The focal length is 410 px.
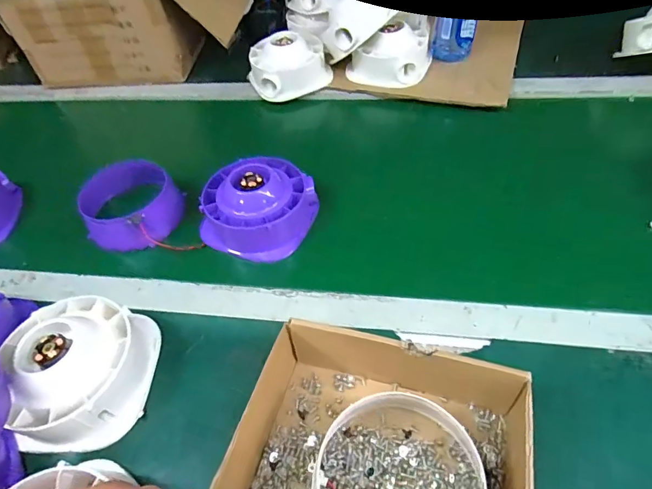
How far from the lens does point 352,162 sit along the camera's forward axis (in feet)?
2.717

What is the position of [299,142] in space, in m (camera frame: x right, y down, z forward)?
(-0.052, -0.197, 0.798)

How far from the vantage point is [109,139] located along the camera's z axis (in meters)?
0.801

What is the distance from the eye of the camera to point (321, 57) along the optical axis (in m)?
0.714

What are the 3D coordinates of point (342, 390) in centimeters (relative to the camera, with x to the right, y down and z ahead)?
(1.5, 13.2, 37.6)

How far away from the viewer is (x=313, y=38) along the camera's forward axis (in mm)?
726

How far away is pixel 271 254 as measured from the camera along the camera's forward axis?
50.5 cm

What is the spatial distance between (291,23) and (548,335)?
0.693 metres

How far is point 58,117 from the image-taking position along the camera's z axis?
80.1cm

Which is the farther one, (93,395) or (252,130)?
(252,130)

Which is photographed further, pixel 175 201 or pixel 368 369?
pixel 175 201

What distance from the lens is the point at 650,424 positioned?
1.134ft

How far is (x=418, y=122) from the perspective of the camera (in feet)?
2.519

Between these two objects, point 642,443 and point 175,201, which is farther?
point 175,201

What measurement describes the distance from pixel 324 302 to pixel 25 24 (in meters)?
0.680

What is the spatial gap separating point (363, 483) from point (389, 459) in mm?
28

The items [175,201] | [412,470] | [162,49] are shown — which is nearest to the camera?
[412,470]

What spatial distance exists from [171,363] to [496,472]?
0.997 feet

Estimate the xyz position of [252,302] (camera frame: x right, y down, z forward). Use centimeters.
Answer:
(-7.9, 6.2, 44.6)

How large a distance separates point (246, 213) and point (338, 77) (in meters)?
0.366

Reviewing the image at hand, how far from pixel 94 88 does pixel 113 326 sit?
21.57 inches

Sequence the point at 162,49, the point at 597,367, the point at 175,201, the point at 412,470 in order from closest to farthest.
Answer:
the point at 412,470, the point at 597,367, the point at 175,201, the point at 162,49

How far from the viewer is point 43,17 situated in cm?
65.3
